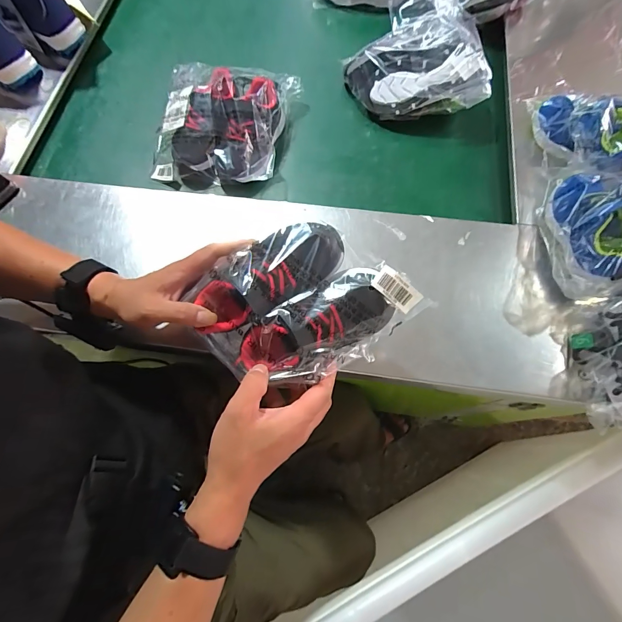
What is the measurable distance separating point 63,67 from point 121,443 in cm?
73.8

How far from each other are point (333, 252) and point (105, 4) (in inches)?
31.79

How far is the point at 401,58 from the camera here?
1.875 ft

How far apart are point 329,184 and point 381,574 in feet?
1.785

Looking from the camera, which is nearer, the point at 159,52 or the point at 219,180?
the point at 219,180

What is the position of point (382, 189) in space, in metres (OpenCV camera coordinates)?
(0.116, -0.197, 0.571)

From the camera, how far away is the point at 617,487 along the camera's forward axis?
0.703 m

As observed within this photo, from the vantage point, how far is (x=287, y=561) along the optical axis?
51.7cm

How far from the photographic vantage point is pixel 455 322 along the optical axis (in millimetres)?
457

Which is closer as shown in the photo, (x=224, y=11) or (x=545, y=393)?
(x=545, y=393)

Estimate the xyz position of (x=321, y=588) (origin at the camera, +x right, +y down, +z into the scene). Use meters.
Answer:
(0.015, 0.401, 0.509)

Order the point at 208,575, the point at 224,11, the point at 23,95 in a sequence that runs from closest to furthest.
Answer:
the point at 208,575
the point at 23,95
the point at 224,11

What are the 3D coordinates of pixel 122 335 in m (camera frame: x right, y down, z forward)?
(-0.239, 0.032, 0.446)

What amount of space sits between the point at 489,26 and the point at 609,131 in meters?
0.363

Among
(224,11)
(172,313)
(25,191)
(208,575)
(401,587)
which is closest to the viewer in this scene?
(208,575)

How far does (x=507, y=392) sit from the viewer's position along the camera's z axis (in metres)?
0.427

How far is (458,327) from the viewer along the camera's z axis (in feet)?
1.494

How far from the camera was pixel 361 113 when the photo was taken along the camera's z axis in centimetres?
63.2

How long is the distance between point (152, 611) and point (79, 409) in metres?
0.181

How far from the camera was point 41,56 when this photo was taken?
665 mm

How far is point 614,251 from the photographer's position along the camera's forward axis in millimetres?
414

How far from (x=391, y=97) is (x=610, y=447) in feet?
1.981

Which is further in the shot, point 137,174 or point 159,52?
point 159,52
